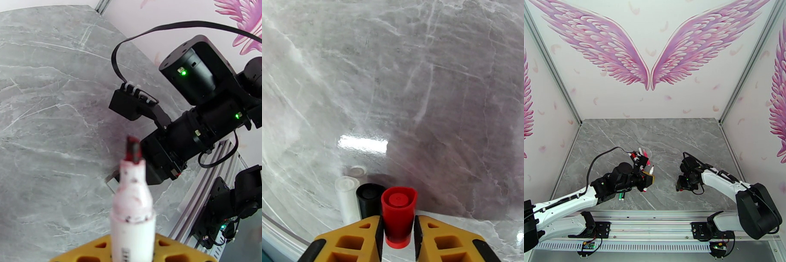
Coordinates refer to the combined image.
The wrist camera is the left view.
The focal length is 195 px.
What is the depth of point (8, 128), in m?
0.25
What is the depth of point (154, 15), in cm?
56.7
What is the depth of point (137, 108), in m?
0.27
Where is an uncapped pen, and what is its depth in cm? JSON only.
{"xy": [132, 210], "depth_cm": 5.4}
